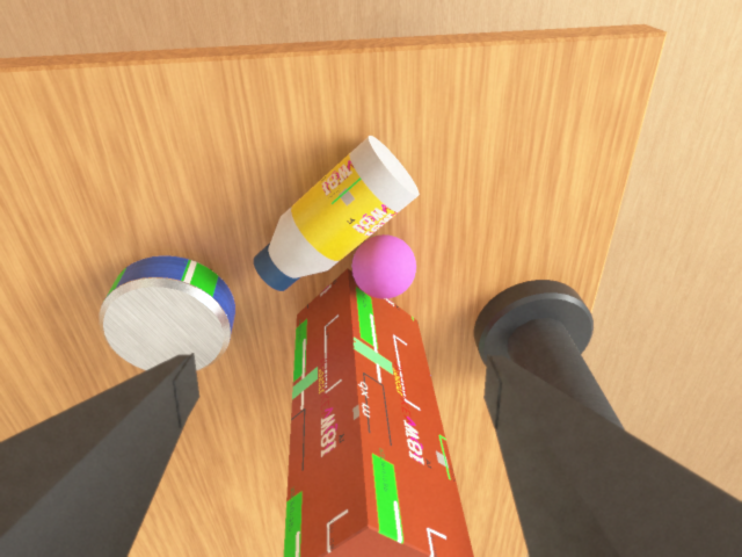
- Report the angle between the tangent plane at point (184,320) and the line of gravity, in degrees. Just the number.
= 90
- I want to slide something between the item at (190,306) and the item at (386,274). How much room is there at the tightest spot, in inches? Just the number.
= 4
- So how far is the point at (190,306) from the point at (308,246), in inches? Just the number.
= 4
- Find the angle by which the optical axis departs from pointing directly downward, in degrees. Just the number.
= 35
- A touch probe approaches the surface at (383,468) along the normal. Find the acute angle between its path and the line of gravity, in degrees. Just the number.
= 90
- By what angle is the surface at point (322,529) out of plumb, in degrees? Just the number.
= 0
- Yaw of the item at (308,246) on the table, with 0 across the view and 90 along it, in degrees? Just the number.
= 42
